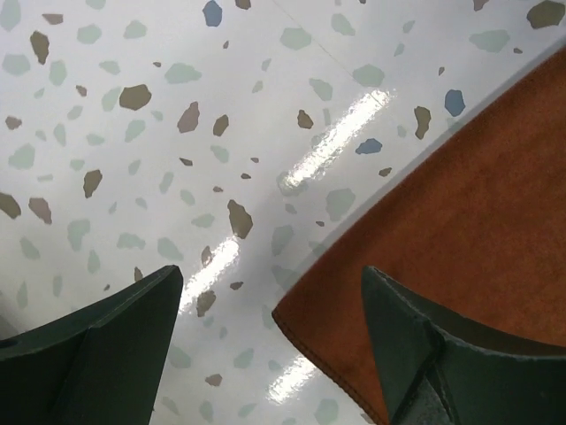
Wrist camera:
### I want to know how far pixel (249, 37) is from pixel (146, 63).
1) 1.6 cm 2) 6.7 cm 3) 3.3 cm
2

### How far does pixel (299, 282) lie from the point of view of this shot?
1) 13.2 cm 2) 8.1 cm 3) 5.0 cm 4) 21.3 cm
4

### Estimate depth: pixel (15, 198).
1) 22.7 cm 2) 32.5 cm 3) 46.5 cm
1

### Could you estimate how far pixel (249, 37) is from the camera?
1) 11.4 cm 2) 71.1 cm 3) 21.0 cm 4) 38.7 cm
3

